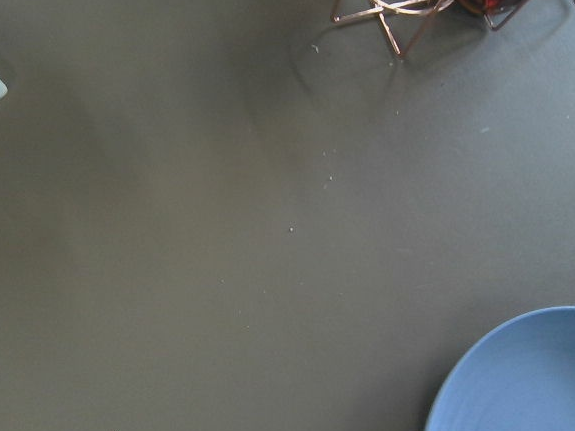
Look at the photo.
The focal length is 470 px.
Please verify whether the lens is less than 80cm from the spot at pixel (423,42).
=> Yes.
Estimate depth: the spot at pixel (193,89).
=> 34cm.
Between the spot at pixel (423,42) and the spot at pixel (385,390), what's the distance?
=> 27cm.
Find the depth of the spot at pixel (249,320).
=> 31cm.
What depth would a depth sensor at the camera report for the spot at pixel (465,230)?
=> 35cm.
How far into the scene is the spot at pixel (385,390), counting from the camera?
=> 31cm.
From this vantage point, how far off is the spot at pixel (394,197)?
=> 34cm.
What is the distance between the camera and the spot at pixel (350,343)?
=> 32cm.
